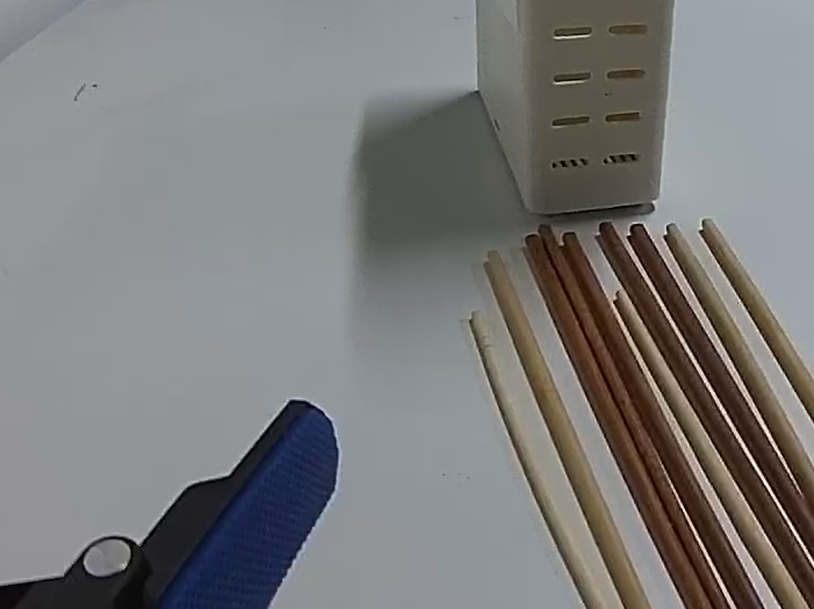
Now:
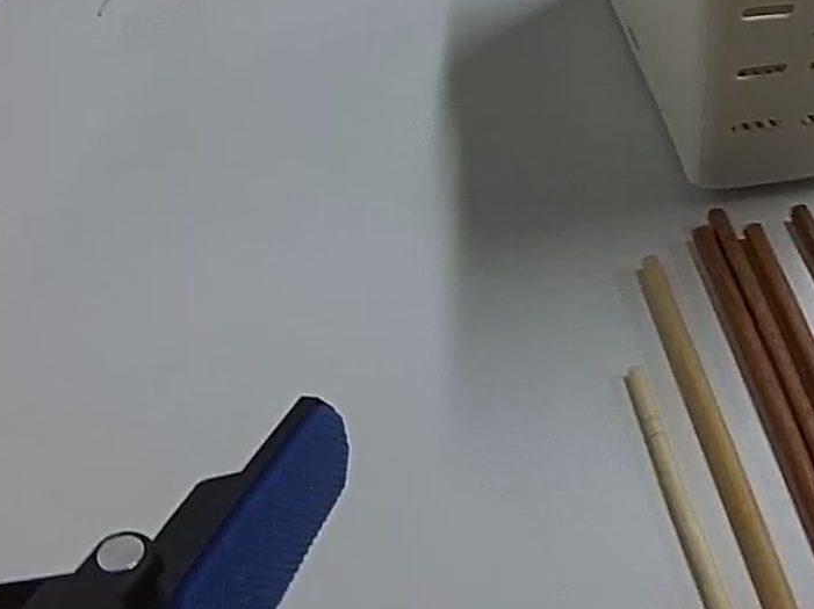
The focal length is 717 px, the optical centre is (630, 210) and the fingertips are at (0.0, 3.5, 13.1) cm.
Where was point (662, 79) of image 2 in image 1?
[513, 145]
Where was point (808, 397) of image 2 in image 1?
[604, 340]
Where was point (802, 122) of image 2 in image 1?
[605, 161]
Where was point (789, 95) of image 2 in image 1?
[592, 141]
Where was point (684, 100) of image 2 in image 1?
[522, 153]
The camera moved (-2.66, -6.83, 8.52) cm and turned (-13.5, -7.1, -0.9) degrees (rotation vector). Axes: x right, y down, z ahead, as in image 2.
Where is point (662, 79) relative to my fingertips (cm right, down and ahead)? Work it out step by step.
Same point in image 1: (513, 145)
Lens distortion: small
With the camera's turn undone = (513, 145) rotated by (13.5, 7.1, 0.9) degrees = (602, -32)
Shift in y = -32 - 79 = -111 px
Pixels from centre = -32 - 210 = -242 px
Depth = (focal length × move down - pixels from centre × move ahead) / shift = (717 × (-6.83) - (-242) × 8.52) / (-111) = (-4897.11 - (-2061.84)) / (-111) = -2835.27 / (-111) = 25.5 cm
Right of the camera = (x - centre x) × depth / focal length = (662 - 630) × 25.5 / 717 = 1.1 cm
Down from the camera = (y - centre y) × depth / focal length = (79 - 210) × 25.5 / 717 = -4.7 cm
Offset = (right, down, depth) - fingertips = (1.1, -4.7, 25.5) - (0.0, 3.5, 13.1) = (1.1, -8.2, 12.4) cm
If I closed now, would that point be between the fingertips? no
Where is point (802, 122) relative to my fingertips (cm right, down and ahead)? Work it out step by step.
Same point in image 1: (605, 161)
Lens distortion: small
With the camera's turn undone = (605, 161) rotated by (13.5, 7.1, 0.9) degrees = (698, -15)
Shift in y = -15 - 122 = -137 px
Pixels from centre = -15 - 210 = -225 px
Depth = (focal length × move down - pixels from centre × move ahead) / shift = (717 × (-6.83) - (-225) × 8.52) / (-137) = (-4897.11 - (-1917)) / (-137) = -2980.11 / (-137) = 21.8 cm
Right of the camera ≈ 5.4 cm
Down from the camera ≈ -2.8 cm
Offset = (right, down, depth) - fingertips = (5.4, -2.8, 21.8) - (0.0, 3.5, 13.1) = (5.4, -6.3, 8.7) cm
If I closed now, would that point be between the fingertips? no
